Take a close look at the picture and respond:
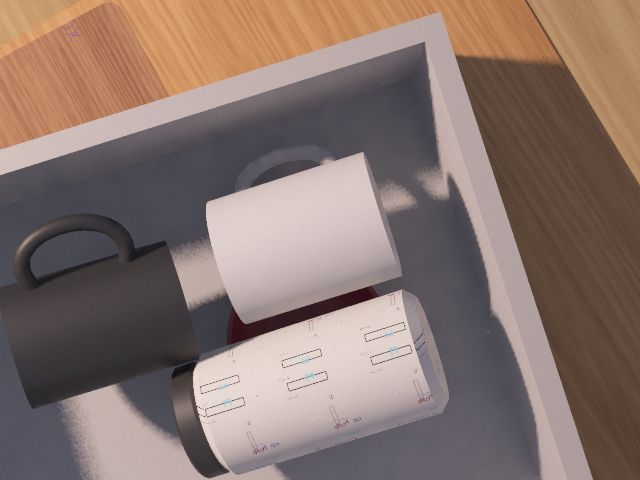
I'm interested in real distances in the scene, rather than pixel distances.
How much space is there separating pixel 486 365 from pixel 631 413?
0.327 ft

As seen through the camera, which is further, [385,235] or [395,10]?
[395,10]

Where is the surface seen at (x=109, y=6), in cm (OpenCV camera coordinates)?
(-13.9, -15.4, 87.5)

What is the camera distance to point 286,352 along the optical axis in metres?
0.763

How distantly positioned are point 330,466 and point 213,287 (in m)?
0.139

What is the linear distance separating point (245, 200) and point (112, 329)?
0.108m

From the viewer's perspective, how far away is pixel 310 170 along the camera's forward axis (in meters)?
0.786

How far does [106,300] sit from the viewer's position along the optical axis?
753mm

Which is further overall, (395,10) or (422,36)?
(395,10)

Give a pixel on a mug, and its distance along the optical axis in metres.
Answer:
(94, 315), 0.750 metres

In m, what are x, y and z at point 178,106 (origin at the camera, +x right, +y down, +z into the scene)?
(-0.080, -0.076, 0.751)

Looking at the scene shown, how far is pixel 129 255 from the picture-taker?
0.767 m

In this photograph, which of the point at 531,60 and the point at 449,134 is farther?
the point at 531,60

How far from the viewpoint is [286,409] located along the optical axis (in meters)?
0.754

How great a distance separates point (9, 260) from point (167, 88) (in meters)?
0.153

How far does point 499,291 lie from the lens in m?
0.772

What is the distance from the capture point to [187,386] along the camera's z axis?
0.774 meters

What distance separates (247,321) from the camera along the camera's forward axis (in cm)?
79.0
